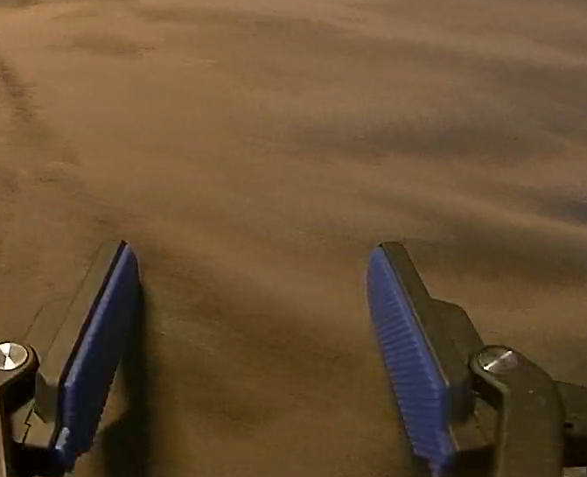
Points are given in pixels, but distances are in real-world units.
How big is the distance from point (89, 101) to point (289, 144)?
0.199ft

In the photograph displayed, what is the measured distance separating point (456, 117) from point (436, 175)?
2.9cm

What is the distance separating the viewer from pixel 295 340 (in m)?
0.128

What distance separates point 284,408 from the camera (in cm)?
12.3

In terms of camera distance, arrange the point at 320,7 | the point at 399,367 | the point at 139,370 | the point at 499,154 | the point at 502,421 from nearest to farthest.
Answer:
the point at 502,421
the point at 399,367
the point at 139,370
the point at 499,154
the point at 320,7

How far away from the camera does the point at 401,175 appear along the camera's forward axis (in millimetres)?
156

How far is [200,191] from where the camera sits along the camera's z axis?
0.460 feet

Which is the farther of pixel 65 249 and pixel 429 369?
pixel 65 249

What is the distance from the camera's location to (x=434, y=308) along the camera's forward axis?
0.099m

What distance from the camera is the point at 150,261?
5.13 inches

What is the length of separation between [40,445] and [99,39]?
0.134 meters

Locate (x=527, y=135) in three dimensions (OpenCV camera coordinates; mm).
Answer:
(85, -34, 181)

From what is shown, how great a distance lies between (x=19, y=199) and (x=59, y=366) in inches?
2.92

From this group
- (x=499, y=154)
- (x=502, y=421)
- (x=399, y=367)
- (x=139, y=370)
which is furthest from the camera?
(x=499, y=154)

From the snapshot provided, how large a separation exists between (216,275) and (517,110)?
127mm

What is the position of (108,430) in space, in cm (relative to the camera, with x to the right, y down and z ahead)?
(-4.1, 4.7, 11.6)

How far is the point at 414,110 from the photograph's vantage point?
17.2 cm

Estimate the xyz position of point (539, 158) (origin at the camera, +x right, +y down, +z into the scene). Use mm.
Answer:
(87, -25, 176)

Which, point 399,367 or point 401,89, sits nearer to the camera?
point 399,367

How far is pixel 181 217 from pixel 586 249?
0.417 feet

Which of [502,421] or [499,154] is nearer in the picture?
[502,421]

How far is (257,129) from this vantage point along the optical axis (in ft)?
0.503

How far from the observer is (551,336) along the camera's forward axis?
13.9cm
